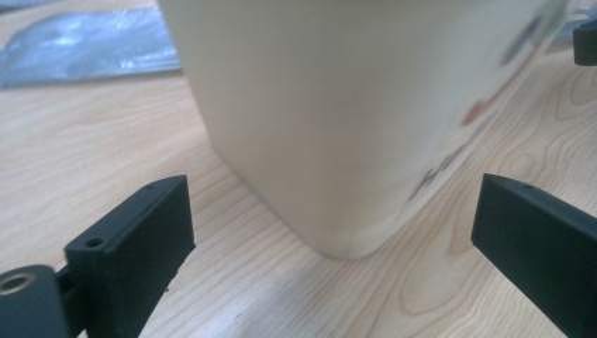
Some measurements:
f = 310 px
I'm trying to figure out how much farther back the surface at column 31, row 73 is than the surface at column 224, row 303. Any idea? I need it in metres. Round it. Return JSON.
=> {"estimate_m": 0.11}
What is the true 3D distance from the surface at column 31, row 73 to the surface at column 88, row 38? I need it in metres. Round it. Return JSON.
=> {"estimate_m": 0.06}
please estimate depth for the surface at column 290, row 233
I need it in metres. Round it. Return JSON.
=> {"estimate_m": 0.17}
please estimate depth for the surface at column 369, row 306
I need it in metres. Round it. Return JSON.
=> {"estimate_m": 0.14}
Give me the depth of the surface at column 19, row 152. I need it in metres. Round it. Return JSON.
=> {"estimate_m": 0.20}
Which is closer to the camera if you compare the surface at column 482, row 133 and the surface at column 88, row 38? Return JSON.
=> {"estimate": "surface at column 482, row 133"}
